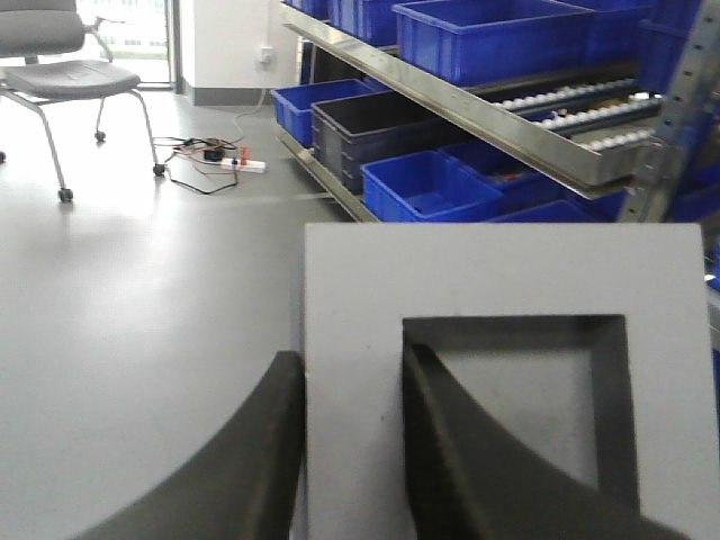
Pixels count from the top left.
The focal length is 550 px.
Q1. depth of the spot at pixel column 146, row 117
Don't use digits.
A1. Two hundred fifty-one centimetres.

Q2. I want to know how far the spot at pixel column 134, row 342 is from the camera. Don't use digits.
A2. One hundred sixty-one centimetres.

Q3. Tell which is farther away: the spot at pixel column 602, row 422 or the spot at pixel column 118, row 331.
A3. The spot at pixel column 118, row 331.

Q4. Where along the depth axis is the spot at pixel column 466, row 250, counting from the camera? Don't use digits.
A4. Twelve centimetres.

Q5. 200 centimetres — is the spot at pixel column 195, row 119 closer than that to the camera?
A5. Nope.

Q6. what is distance of the spot at pixel column 207, row 147 to the camera
Don't use digits.
A6. Two hundred eighty-four centimetres.

Q7. What distance is there between the spot at pixel column 118, row 331 and the spot at pixel column 466, row 250? Don't use digits.
A7. One hundred seventy centimetres.

